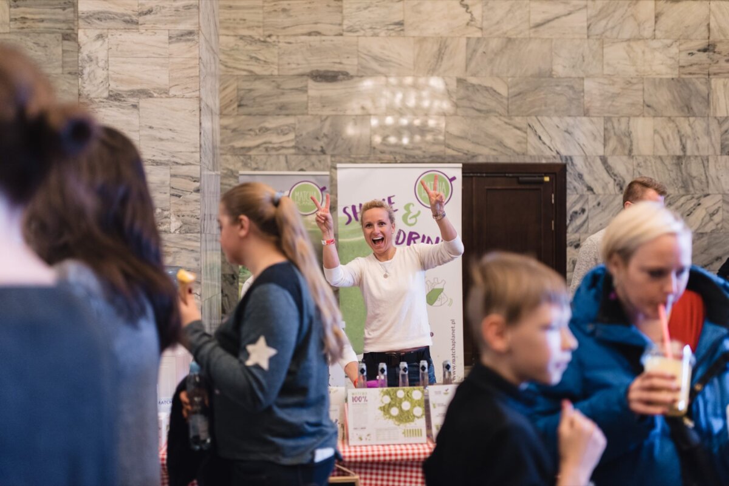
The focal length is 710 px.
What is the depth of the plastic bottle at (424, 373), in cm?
335.9
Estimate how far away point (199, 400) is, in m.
1.978
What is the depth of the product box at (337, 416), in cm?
308.4
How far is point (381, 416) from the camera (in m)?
3.016
